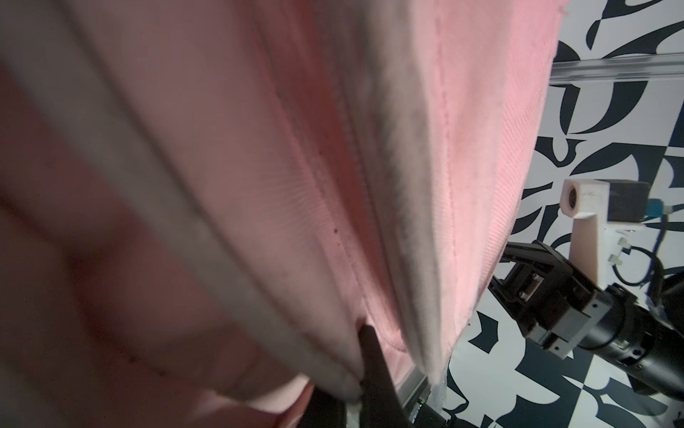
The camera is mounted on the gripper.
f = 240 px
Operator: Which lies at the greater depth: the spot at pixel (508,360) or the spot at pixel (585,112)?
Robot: the spot at pixel (508,360)
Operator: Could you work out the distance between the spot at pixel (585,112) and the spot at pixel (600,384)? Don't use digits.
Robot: sixty centimetres
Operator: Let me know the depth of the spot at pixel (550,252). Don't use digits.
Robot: twenty-two centimetres
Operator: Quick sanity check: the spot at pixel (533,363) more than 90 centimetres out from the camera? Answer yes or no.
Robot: no
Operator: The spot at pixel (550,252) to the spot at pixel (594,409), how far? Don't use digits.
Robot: sixty-five centimetres
